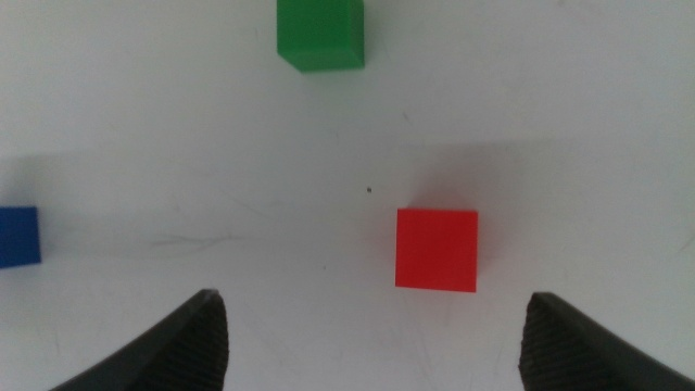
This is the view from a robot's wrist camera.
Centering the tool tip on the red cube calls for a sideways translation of 0.048 m to the right.
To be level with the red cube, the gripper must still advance 0.170 m.
